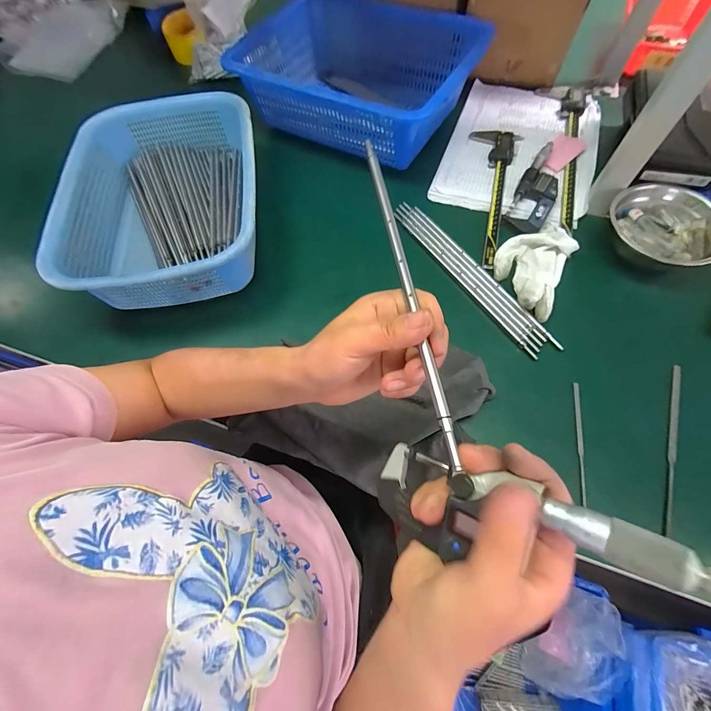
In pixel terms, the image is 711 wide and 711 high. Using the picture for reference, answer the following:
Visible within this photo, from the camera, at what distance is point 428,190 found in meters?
0.512

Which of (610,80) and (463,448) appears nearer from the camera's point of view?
(463,448)

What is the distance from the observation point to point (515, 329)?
403mm

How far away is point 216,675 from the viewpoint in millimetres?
171

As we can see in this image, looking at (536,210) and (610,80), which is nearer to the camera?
(536,210)

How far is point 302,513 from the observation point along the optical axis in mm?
360

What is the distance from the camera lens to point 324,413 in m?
0.373

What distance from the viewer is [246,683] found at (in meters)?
0.177

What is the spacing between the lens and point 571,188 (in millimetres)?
487

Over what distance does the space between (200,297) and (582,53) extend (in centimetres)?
85.5

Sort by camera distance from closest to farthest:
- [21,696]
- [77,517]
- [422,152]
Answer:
[21,696] < [77,517] < [422,152]

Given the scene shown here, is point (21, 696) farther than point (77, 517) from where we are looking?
No

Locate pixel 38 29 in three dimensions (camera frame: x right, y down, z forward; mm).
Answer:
(-613, -631, 655)

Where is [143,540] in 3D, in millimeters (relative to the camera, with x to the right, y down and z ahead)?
(-120, 105, 192)

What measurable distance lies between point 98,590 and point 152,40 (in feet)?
3.163

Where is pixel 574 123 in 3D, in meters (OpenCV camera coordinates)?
(0.350, -0.371, 0.543)

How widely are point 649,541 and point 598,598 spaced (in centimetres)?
65.9

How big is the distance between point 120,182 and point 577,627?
42.48 inches

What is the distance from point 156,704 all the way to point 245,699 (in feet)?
0.146

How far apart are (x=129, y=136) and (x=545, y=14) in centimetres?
66.0

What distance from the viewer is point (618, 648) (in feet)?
1.843

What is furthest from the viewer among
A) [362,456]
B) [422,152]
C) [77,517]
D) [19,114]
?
[19,114]

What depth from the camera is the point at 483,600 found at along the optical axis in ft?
0.469
